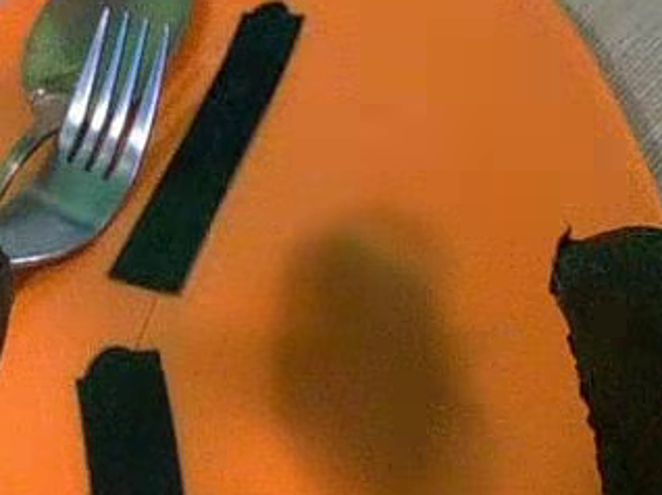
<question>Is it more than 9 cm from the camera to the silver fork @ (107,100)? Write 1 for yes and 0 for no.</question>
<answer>1</answer>
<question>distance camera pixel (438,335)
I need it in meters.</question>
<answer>about 0.153 m</answer>
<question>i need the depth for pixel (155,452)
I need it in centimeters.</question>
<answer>about 15.2 cm</answer>
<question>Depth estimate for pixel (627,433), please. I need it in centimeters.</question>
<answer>about 9.1 cm</answer>
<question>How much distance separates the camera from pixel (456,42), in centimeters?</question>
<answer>about 18.1 cm</answer>
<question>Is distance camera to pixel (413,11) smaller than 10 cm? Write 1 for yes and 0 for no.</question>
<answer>0</answer>
